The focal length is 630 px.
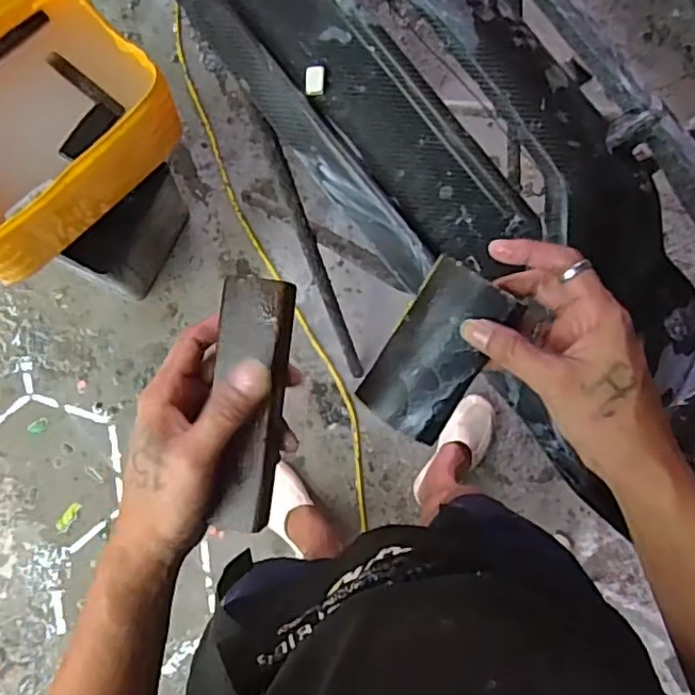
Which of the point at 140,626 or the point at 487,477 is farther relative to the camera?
the point at 487,477

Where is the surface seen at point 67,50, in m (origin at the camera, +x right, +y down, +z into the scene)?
(-0.420, -0.445, 0.952)

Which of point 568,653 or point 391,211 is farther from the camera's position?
point 391,211

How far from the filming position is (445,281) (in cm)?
39.9

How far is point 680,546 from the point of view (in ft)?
1.14

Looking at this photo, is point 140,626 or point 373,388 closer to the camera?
point 140,626

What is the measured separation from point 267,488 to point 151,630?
104mm

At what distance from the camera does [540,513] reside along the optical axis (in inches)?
54.46

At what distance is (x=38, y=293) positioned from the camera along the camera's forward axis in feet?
4.43

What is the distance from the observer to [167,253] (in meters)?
1.39

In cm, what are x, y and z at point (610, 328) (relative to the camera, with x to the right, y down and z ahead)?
(14.8, -1.1, 35.7)

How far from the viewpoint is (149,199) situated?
3.667 feet

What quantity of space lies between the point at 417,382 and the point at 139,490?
18.1 cm

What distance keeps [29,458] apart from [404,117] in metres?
1.12

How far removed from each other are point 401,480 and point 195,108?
958 mm

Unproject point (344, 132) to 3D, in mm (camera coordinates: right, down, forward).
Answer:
(-3, -207, 611)

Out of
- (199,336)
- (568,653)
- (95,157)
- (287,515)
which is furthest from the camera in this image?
(287,515)

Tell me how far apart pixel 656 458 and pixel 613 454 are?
0.02 meters

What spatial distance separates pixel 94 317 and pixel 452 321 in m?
1.16

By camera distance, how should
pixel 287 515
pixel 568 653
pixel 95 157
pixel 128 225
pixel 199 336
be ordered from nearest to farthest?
1. pixel 568 653
2. pixel 199 336
3. pixel 95 157
4. pixel 128 225
5. pixel 287 515

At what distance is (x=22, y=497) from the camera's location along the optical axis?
1.33m

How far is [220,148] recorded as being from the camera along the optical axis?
1434mm

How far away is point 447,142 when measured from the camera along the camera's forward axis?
59.3 centimetres
